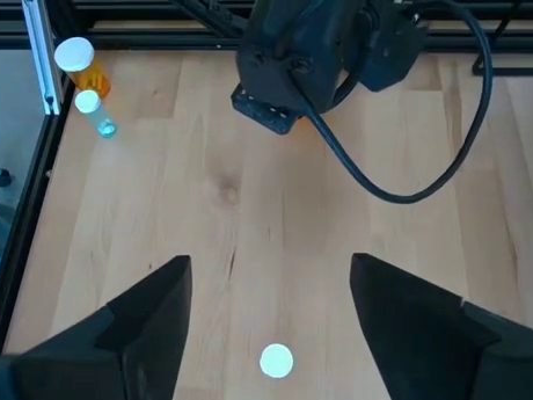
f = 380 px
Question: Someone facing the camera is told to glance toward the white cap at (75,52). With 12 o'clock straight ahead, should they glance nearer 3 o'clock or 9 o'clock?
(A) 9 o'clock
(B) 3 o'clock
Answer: B

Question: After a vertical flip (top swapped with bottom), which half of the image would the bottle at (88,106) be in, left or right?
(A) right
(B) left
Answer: B

